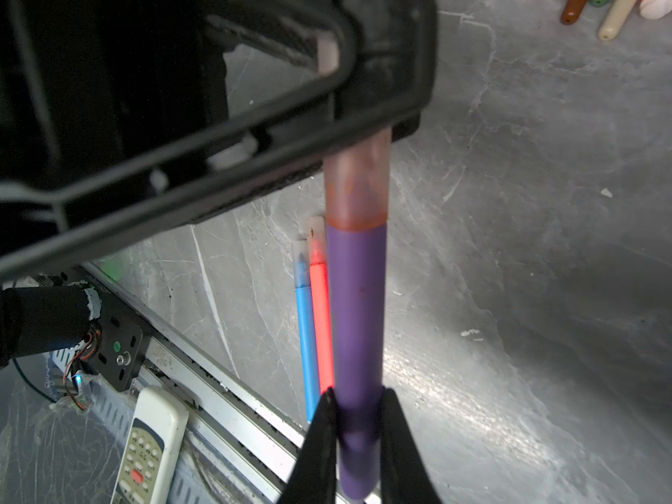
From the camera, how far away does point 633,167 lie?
0.15 metres

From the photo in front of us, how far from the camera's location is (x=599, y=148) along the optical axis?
0.16 metres

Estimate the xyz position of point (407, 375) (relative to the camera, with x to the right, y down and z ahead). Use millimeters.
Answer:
(52, 83, 201)

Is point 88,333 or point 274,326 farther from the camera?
point 88,333

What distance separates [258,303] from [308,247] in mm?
74

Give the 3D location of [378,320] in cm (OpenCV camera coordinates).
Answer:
(1.2, 1.7, 7.5)

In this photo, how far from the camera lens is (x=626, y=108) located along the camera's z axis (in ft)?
0.50

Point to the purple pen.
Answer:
(359, 305)

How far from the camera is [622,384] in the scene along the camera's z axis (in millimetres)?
150

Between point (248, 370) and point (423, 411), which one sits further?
point (248, 370)

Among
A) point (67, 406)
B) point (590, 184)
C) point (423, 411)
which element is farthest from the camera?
point (67, 406)

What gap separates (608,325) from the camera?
0.505ft

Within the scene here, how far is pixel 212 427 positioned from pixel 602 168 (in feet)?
1.17

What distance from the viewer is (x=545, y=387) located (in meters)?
0.17

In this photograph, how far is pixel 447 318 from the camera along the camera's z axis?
0.19 metres

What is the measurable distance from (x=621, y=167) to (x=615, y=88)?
0.05 metres

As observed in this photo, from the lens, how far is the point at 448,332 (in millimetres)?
190

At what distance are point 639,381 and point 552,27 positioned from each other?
8.25 inches
